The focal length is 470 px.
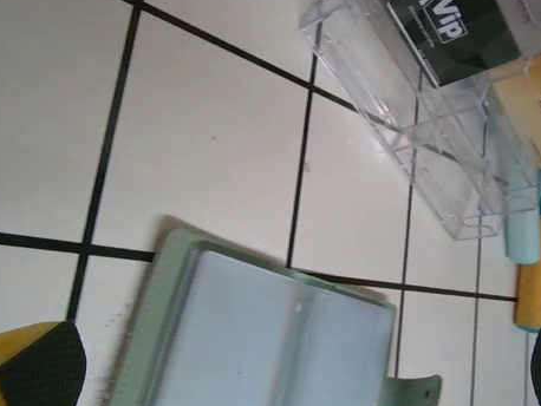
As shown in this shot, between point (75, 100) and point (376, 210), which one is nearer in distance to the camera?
point (75, 100)

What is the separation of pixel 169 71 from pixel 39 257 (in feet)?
0.291

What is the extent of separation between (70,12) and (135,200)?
74 millimetres

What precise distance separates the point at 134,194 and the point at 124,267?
0.028m

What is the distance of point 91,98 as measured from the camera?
178mm

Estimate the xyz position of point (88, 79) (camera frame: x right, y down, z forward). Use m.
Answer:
(-0.068, -0.046, 0.177)

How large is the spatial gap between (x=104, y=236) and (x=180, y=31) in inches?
3.64

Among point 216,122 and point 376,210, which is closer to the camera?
point 216,122

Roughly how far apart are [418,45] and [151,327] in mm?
209

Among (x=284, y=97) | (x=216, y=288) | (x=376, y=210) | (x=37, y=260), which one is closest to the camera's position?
(x=37, y=260)

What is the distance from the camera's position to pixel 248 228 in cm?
22.2

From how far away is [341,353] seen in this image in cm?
24.4

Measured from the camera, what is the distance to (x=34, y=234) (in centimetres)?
16.6

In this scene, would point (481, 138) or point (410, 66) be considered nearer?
point (410, 66)

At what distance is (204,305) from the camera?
0.195 m

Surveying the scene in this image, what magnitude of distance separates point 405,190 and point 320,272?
92 mm

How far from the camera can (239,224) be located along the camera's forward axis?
0.219m

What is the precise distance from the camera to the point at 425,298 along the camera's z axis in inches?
12.37

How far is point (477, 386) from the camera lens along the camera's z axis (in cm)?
35.4

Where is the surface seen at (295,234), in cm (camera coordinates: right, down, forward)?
(1.3, 1.6, 24.1)

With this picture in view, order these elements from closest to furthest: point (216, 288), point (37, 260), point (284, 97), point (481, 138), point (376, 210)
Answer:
point (37, 260) < point (216, 288) < point (284, 97) < point (376, 210) < point (481, 138)

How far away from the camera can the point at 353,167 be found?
0.271 metres

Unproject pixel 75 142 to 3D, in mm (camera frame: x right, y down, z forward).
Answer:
(-71, -22, 174)
